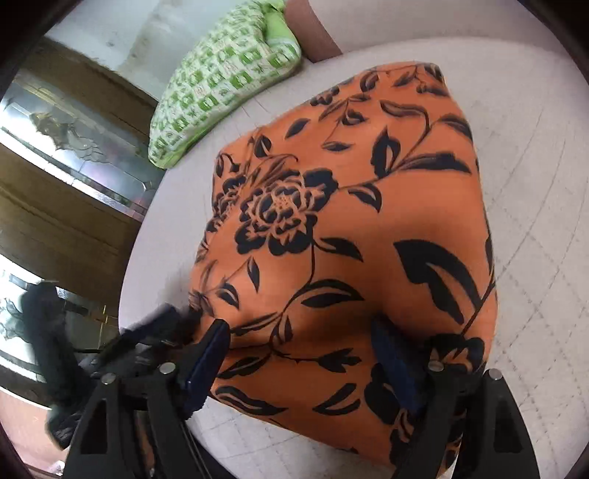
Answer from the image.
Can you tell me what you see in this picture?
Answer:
Two dark gripper fingers are pressed against an orange pillow with a black floral pattern, with a green and white patterned pillow or cushion lying behind it.
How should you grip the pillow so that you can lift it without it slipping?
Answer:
Pinch a good fold of fabric firmly.
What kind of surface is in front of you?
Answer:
It is a pale, fabric-covered surface with a faint line pattern, like a bed.
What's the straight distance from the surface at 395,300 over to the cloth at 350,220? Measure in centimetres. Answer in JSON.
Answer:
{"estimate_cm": 4.5}
